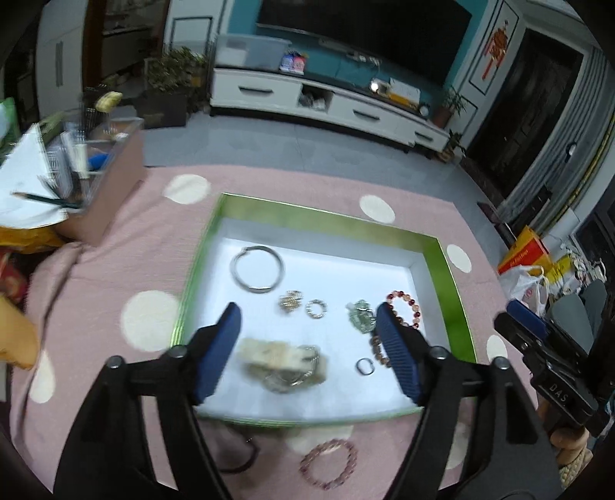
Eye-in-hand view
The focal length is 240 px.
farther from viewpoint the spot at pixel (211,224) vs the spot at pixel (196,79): The spot at pixel (196,79).
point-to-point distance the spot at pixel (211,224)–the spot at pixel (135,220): 15.5 centimeters.
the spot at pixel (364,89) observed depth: 156.1 centimeters.
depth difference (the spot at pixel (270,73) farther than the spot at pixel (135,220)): 97.9 centimeters.
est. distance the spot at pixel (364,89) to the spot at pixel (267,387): 199.8 centimeters.
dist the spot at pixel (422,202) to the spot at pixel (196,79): 167.2 centimeters.
